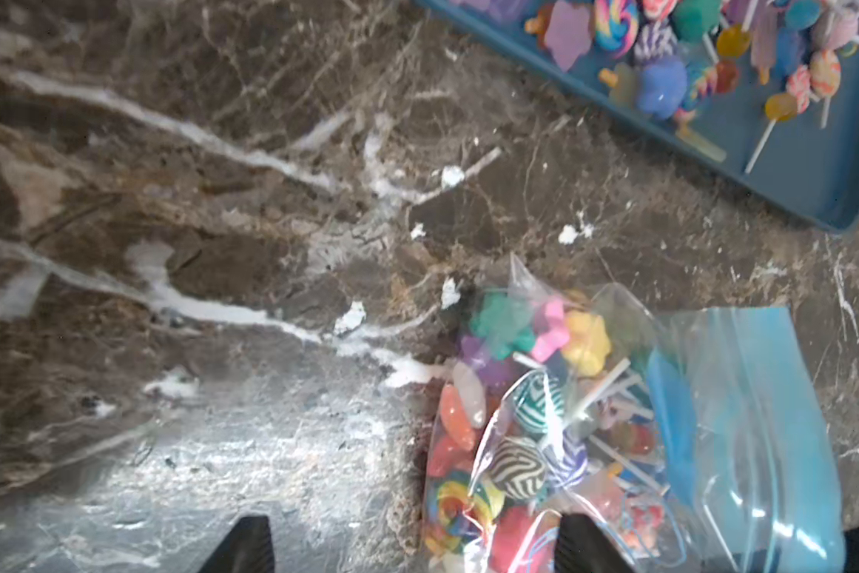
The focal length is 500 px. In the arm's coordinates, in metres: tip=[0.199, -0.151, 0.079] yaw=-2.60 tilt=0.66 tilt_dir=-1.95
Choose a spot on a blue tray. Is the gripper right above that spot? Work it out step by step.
Blue tray: at (810, 177)
Spot straight below the gripper: (293, 420)
Offset right in the image ≈ 0.325 m
Offset up in the image ≈ 0.079 m
Image right, in the arm's axes = (cos(yaw), sin(yaw)) = (cos(-2.60), sin(-2.60)) = (-0.857, -0.516)
Image up, in the arm's axes = (-sin(yaw), cos(yaw)) = (0.516, -0.857)
Move = offset right * image right + offset up * image up = 0.325 * (-0.857, -0.516) + 0.079 * (0.516, -0.857) = (-0.238, -0.235) m
New position = tip + move = (0.199, -0.151) + (-0.238, -0.235) = (-0.039, -0.386) m
Length of the move = sqrt((-0.238)^2 + (-0.235)^2) = 0.334 m
Lined up (within 0.02 m)? 0.334 >= 0.02, so no
